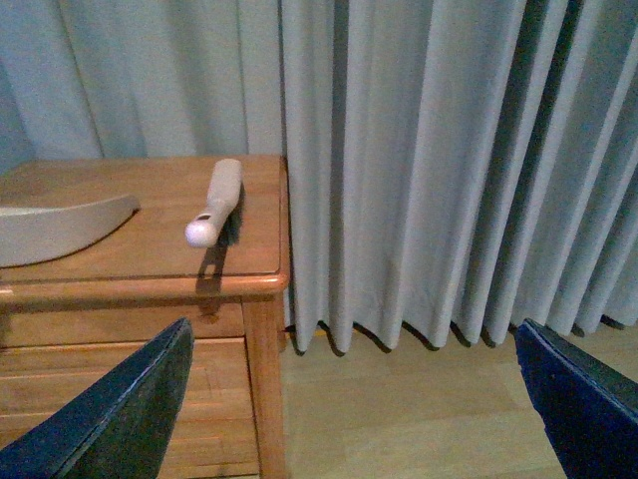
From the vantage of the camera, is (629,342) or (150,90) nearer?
(150,90)

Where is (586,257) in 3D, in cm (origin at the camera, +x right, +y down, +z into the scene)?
(62.7, 3.2, 92.2)

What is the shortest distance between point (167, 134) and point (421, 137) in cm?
46.0

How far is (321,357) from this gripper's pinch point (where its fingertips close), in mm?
937

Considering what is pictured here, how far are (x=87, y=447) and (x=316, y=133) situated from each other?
2.355 feet

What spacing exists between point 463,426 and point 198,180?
730mm

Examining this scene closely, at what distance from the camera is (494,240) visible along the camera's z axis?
0.861 metres

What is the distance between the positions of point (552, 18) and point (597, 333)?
2.848ft

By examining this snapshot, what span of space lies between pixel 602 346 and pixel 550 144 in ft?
2.100

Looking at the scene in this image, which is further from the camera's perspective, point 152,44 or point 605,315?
point 605,315

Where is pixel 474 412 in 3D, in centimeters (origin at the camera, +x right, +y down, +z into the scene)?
(34.2, 37.1, 86.9)

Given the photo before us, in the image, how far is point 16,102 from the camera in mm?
672

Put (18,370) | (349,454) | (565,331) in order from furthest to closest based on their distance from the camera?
(565,331) → (349,454) → (18,370)

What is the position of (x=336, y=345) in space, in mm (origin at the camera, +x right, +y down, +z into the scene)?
(44, 255, 1000)

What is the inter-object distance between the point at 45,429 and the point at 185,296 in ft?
1.211

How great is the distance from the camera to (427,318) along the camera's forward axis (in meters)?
1.015

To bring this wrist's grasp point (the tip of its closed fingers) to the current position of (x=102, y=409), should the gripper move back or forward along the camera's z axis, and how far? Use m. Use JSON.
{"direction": "back", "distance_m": 0.032}

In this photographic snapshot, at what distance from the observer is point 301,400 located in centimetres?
89.1

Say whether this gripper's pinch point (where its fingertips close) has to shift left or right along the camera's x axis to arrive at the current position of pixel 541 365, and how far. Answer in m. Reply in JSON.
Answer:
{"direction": "right", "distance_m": 0.043}

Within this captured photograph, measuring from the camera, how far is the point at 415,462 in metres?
0.767

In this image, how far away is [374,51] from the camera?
2.219ft

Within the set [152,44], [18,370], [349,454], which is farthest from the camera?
[349,454]

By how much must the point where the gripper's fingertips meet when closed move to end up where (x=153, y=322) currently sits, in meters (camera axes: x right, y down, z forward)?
(-0.196, 0.067, 0.349)

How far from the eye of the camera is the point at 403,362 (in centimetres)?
98.9

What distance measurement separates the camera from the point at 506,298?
94.4cm

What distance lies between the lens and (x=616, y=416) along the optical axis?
0.071 m

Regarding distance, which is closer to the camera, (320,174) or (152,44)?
(152,44)
